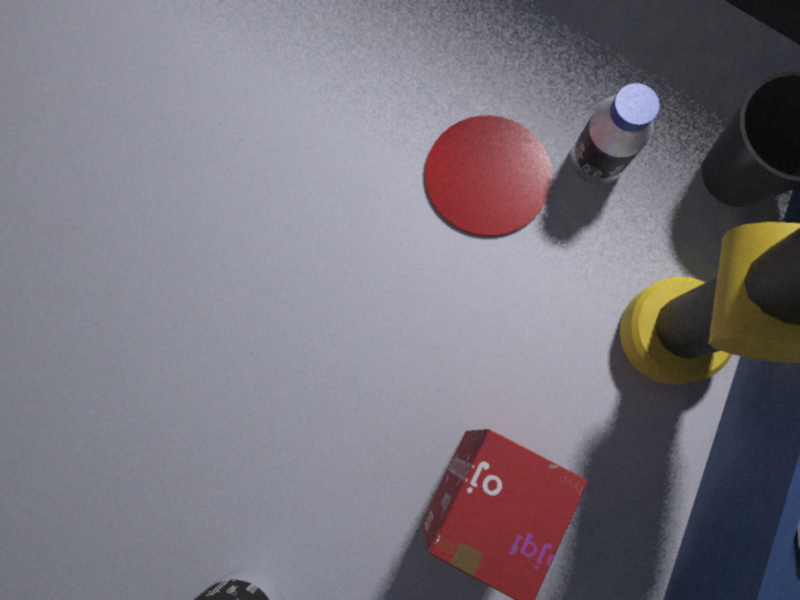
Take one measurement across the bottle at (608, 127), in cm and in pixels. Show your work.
True size ≈ 4.2 cm
Opposite edges: (592, 115), (639, 151)
Size in the image = sqrt((639 - 592)^2 + (151 - 115)^2) = 59 px
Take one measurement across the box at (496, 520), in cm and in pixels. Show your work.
True size ≈ 7.5 cm
Opposite edges: (470, 575), (531, 451)
Size in the image = sqrt((531 - 470)^2 + (575 - 451)^2) = 138 px
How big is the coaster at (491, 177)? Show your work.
True size ≈ 10.0 cm
Opposite edges: (432, 148), (543, 203)
Size in the image = sqrt((543 - 432)^2 + (203 - 148)^2) = 124 px
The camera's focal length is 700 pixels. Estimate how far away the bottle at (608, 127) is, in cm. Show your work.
Depth = focal length * true size / size in the image = 700 * 4.2 / 59 = 49.8 cm
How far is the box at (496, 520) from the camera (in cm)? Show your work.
Depth = focal length * true size / size in the image = 700 * 7.5 / 138 = 38.0 cm
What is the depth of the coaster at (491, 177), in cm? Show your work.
Depth = focal length * true size / size in the image = 700 * 10.0 / 124 = 56.5 cm
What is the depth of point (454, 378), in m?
0.541
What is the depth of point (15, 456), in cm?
52.9
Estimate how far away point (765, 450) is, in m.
0.453
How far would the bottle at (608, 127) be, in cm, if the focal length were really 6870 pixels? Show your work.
Depth = focal length * true size / size in the image = 6870 * 4.2 / 59 = 489.1 cm
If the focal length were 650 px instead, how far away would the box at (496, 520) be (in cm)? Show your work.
Depth = focal length * true size / size in the image = 650 * 7.5 / 138 = 35.3 cm
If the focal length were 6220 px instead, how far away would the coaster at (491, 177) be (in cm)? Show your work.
Depth = focal length * true size / size in the image = 6220 * 10.0 / 124 = 501.6 cm
